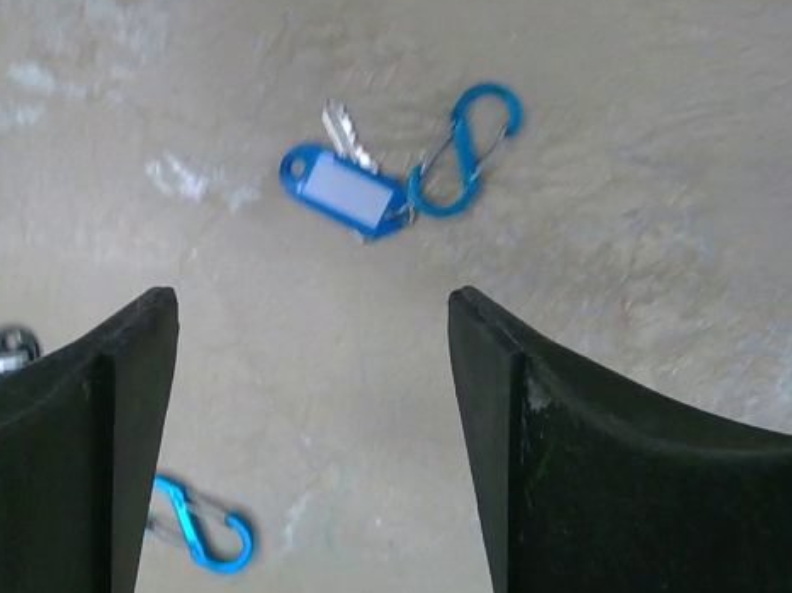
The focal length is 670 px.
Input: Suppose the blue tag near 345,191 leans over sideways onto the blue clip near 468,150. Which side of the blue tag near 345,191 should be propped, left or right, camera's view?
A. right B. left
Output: A
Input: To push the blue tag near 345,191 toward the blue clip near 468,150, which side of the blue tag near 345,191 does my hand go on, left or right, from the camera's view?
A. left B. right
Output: A
